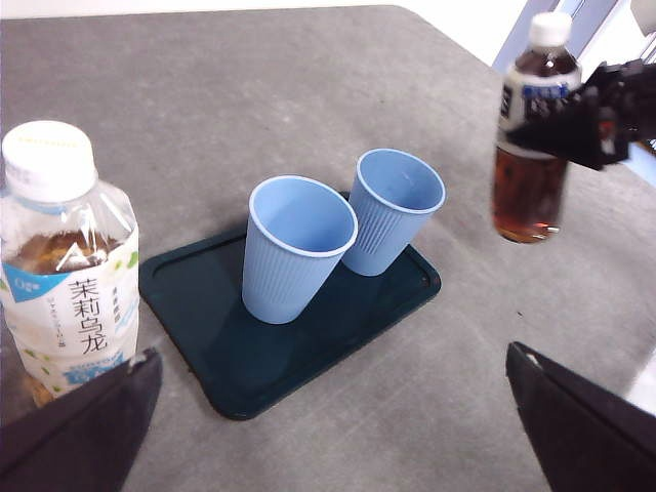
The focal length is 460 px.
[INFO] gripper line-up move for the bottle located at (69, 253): 112 millimetres to the left / 0 millimetres up
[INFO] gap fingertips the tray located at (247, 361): 268 millimetres
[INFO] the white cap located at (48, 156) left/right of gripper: left
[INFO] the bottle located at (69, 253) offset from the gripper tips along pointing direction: 76 millimetres
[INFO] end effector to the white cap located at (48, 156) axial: 70 millimetres
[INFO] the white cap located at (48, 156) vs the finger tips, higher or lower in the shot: higher
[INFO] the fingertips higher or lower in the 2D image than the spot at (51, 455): higher
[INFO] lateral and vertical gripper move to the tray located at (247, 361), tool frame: 72 millimetres to the left / 146 millimetres down
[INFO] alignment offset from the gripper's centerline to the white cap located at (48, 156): 108 millimetres to the left / 41 millimetres up
